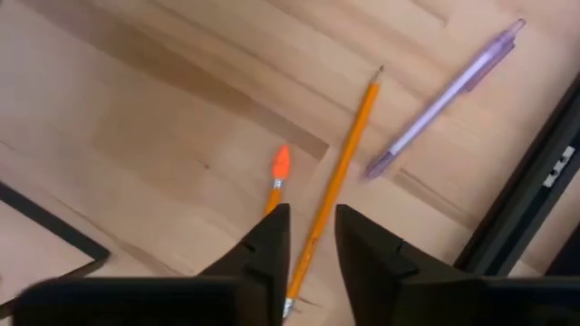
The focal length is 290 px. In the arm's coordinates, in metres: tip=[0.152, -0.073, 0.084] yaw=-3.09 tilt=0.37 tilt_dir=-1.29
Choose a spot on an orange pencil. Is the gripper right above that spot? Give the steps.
Orange pencil: at (337, 181)
Going straight down, the gripper lands at: (315, 190)
Error right in the image ≈ 0.015 m
Error up in the image ≈ 0.006 m
Image right, in the arm's axes = (cos(yaw), sin(yaw)) = (cos(-3.09), sin(-3.09)) = (-0.999, -0.052)
Image up, in the arm's axes = (-sin(yaw), cos(yaw)) = (0.052, -0.999)
Move = error right * image right + error up * image up = 0.015 * (-0.999, -0.052) + 0.006 * (0.052, -0.999) = (-0.015, -0.007) m
Target = tip + move = (0.152, -0.073) + (-0.015, -0.007) = (0.137, -0.080) m
Distance to move = sqrt((-0.015)^2 + (-0.007)^2) = 0.017 m
Lined up (within 0.02 m)? 0.017 < 0.02, so yes
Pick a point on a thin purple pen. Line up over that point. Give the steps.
Thin purple pen: at (448, 93)
Going straight down, the gripper lands at: (315, 190)
Error right in the image ≈ 0.092 m
Error up in the image ≈ 0.068 m
Image right, in the arm's axes = (cos(yaw), sin(yaw)) = (cos(-3.09), sin(-3.09)) = (-0.999, -0.052)
Image up, in the arm's axes = (-sin(yaw), cos(yaw)) = (0.052, -0.999)
Move = error right * image right + error up * image up = 0.092 * (-0.999, -0.052) + 0.068 * (0.052, -0.999) = (-0.088, -0.073) m
Target = tip + move = (0.152, -0.073) + (-0.088, -0.073) = (0.064, -0.146) m
Distance to move = sqrt((-0.088)^2 + (-0.073)^2) = 0.114 m
Lined up before moving (within 0.02 m)? 0.114 >= 0.02, so no
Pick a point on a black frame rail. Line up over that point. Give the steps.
Black frame rail: at (525, 208)
Going straight down, the gripper lands at: (315, 190)
Error right in the image ≈ 0.135 m
Error up in the image ≈ -0.009 m
Image right, in the arm's axes = (cos(yaw), sin(yaw)) = (cos(-3.09), sin(-3.09)) = (-0.999, -0.052)
Image up, in the arm's axes = (-sin(yaw), cos(yaw)) = (0.052, -0.999)
Move = error right * image right + error up * image up = 0.135 * (-0.999, -0.052) + (-0.009) * (0.052, -0.999) = (-0.135, 0.002) m
Target = tip + move = (0.152, -0.073) + (-0.135, 0.002) = (0.017, -0.071) m
Distance to move = sqrt((-0.135)^2 + 0.002^2) = 0.135 m
Lined up before moving (within 0.02 m)? 0.135 >= 0.02, so no
